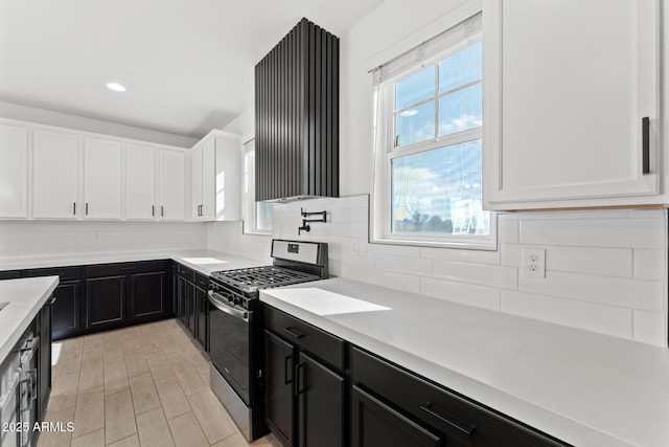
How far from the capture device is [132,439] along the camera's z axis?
1.76m

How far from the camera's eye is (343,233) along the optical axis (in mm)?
2127

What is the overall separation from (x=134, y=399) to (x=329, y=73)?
9.41 ft

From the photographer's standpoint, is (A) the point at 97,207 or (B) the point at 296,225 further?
(A) the point at 97,207

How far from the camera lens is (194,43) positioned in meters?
2.24

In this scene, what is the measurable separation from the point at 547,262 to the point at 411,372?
0.76 metres

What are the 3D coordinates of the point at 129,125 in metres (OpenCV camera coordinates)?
(-2.92, -1.40, 4.03)

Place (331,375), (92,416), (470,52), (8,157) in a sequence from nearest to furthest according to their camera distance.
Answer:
(331,375) → (470,52) → (92,416) → (8,157)

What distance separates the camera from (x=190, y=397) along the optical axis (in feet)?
7.14

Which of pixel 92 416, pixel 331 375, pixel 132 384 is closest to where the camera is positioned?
pixel 331 375

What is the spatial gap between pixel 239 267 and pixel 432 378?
2.25 m

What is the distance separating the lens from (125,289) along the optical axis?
3480 millimetres

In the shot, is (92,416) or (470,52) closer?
(470,52)

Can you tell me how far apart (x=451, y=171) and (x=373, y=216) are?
0.56 meters

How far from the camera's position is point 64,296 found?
3111mm

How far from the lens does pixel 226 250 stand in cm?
405

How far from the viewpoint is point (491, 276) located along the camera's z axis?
4.38 ft

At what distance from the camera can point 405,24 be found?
5.60 ft

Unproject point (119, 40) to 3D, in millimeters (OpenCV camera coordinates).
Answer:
(-1650, -1405, 2174)

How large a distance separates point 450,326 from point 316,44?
6.62ft

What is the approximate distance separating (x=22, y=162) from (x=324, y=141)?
3514 mm

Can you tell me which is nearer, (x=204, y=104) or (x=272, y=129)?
(x=272, y=129)

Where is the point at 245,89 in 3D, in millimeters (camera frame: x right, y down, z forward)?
(-962, -1440, 3045)
